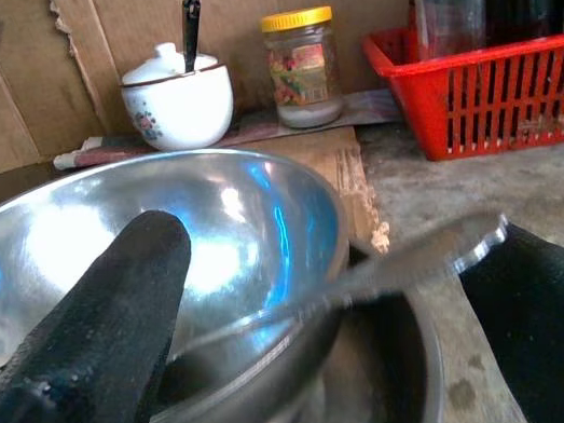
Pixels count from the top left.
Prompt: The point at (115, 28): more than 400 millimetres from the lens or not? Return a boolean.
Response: True

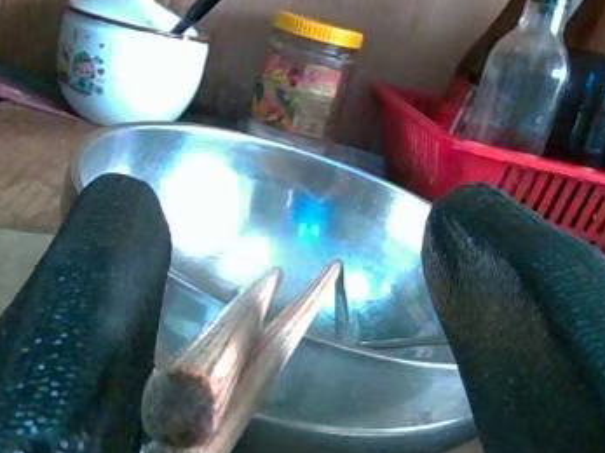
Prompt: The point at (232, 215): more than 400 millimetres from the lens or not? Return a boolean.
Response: False

